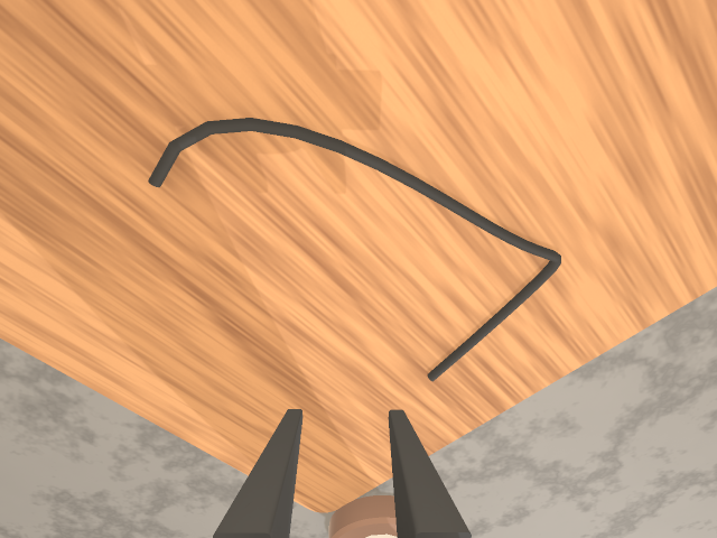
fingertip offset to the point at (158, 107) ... Left by 8.6 cm, then up by 9.9 cm, then forward by 8.8 cm
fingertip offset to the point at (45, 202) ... Left by 15.4 cm, then up by 5.4 cm, then forward by 8.9 cm
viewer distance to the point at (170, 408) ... 24.7 cm
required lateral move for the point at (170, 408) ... Left
